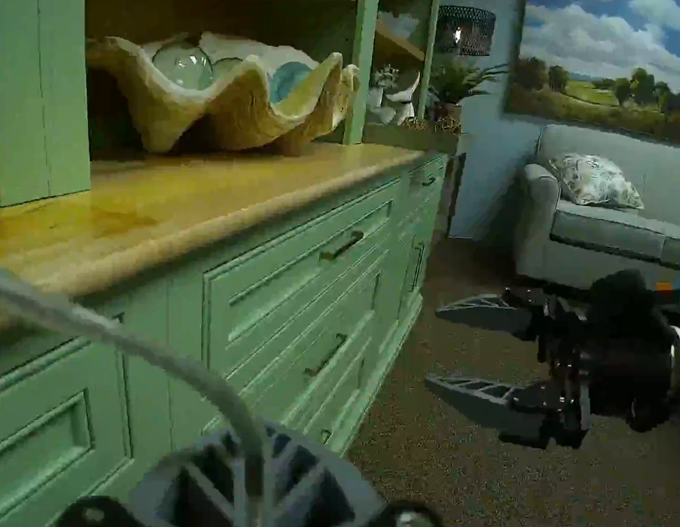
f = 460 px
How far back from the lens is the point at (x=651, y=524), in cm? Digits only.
108.7

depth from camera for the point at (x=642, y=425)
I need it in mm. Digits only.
300

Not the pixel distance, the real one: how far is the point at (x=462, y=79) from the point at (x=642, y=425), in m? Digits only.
2.779

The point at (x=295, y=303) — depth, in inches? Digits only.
25.1

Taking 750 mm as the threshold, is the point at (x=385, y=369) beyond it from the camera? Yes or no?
yes

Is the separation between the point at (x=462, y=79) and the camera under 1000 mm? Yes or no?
no

